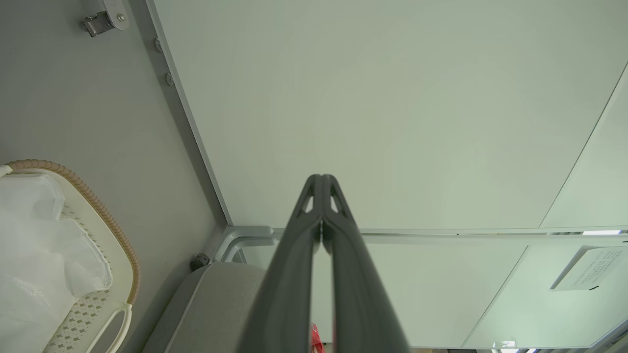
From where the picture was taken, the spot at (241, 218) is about 91.9 centimetres away.
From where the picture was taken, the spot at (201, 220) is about 86.0 centimetres away.
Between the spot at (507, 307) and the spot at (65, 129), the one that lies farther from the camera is the spot at (507, 307).
